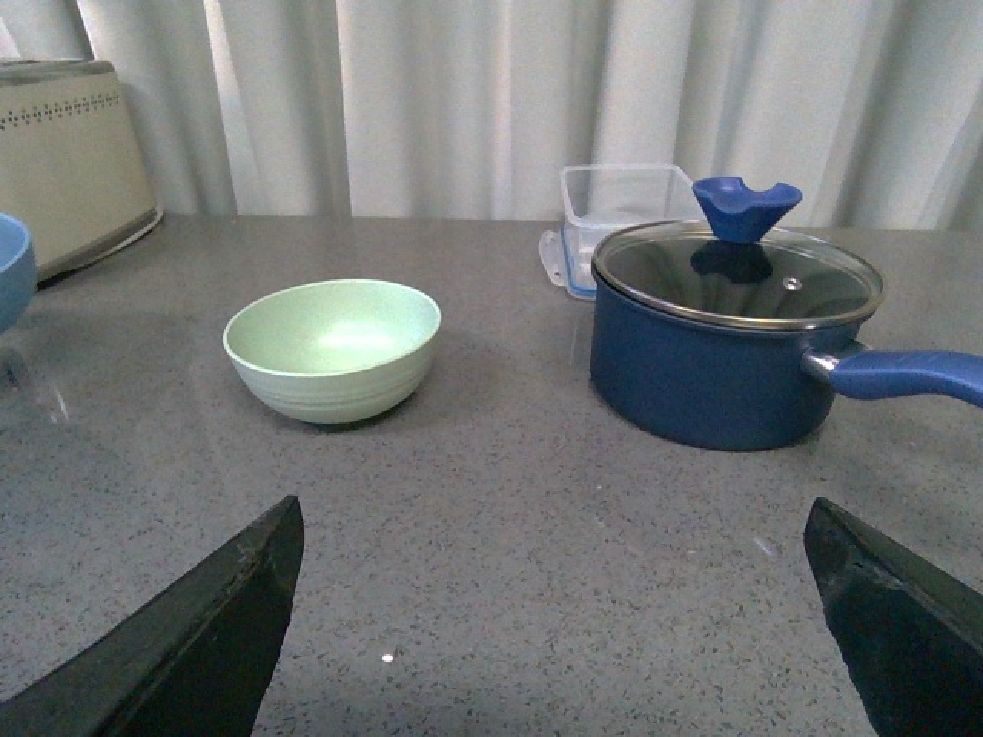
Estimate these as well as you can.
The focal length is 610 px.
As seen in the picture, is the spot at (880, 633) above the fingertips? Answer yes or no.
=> No
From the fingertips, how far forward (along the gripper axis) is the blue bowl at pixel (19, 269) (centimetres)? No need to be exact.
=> ~27 cm
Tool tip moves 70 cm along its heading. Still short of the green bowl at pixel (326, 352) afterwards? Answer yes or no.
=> No
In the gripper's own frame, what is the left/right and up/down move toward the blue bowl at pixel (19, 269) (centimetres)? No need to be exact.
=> Left by 29 cm, down by 6 cm
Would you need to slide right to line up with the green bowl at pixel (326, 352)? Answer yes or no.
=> No
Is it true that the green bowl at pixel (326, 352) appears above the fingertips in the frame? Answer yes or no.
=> Yes
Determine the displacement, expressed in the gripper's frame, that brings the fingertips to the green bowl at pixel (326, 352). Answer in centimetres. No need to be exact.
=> Left by 13 cm, down by 14 cm, forward by 32 cm
